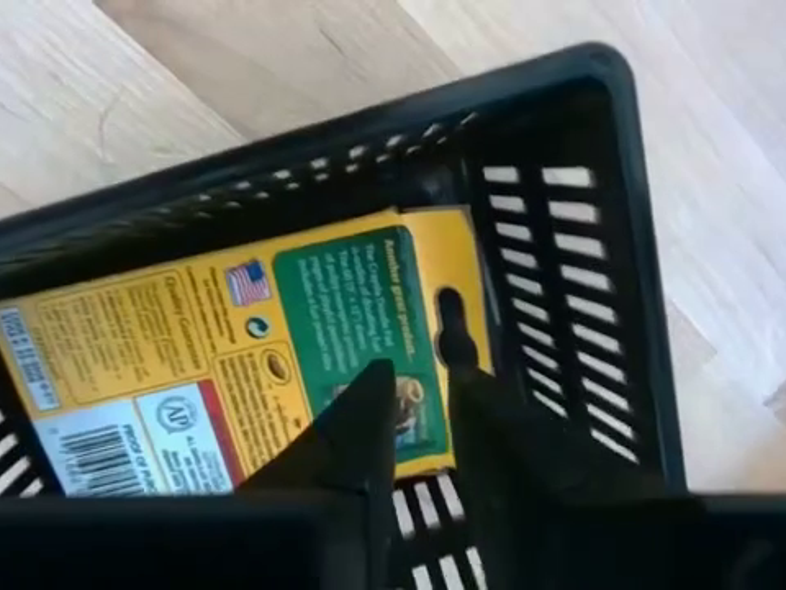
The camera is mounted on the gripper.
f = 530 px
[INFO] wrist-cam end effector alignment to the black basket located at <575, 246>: 3.0 centimeters right, 2.6 centimeters up
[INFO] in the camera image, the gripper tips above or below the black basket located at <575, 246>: below
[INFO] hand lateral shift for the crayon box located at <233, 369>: 4.6 centimeters left
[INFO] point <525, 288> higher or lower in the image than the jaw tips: higher
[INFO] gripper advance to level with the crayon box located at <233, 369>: 1.9 centimeters
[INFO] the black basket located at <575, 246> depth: 10.8 centimeters
